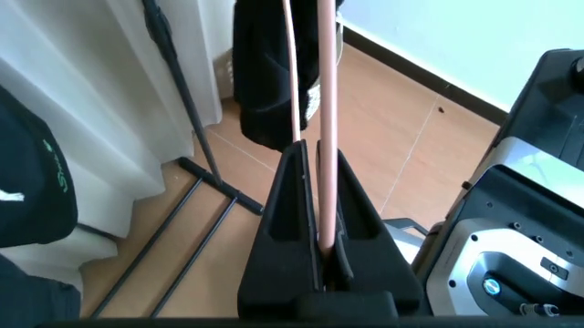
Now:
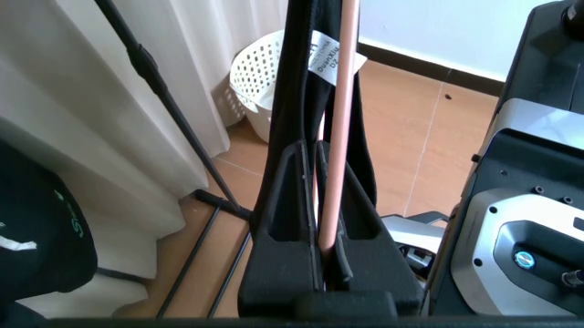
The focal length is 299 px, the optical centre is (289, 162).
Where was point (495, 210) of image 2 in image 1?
[476, 239]
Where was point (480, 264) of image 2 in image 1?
[454, 286]
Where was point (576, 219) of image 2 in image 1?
[543, 258]
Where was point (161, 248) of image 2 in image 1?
[136, 209]
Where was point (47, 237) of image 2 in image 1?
[34, 189]
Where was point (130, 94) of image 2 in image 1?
[134, 51]
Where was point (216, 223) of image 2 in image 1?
[196, 193]
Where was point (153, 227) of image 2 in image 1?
[133, 188]
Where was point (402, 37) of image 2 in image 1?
[411, 43]
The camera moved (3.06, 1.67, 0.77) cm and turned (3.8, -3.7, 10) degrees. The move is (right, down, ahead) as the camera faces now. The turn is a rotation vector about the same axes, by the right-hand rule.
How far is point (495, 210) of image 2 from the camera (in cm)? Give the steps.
Same point in image 1: (476, 239)
Lens distortion: small
Corrected for the turn = (476, 239) rotated by (-3.8, 3.7, -10) degrees = (521, 227)
Disparity in x = 521 − 495 = 26 px
Pixels from centre = 521 − 289 = 232 px
Depth = (focal length × move right − pixels from centre × move ahead) / disparity = (299 × 3.06 − 232 × 0.77) / 26 = (914.94 − 178.64) / 26 = 736.3 / 26 = 28.3 cm
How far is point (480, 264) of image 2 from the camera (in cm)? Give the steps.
Same point in image 1: (454, 286)
Lens distortion: small
Corrected for the turn = (454, 286) rotated by (-3.8, 3.7, -10) degrees = (508, 281)
Disparity in x = 508 − 480 = 28 px
Pixels from centre = 508 − 289 = 219 px
Depth = (focal length × move right − pixels from centre × move ahead) / disparity = (299 × 3.06 − 219 × 0.77) / 28 = (914.94 − 168.63) / 28 = 746.31 / 28 = 26.7 cm
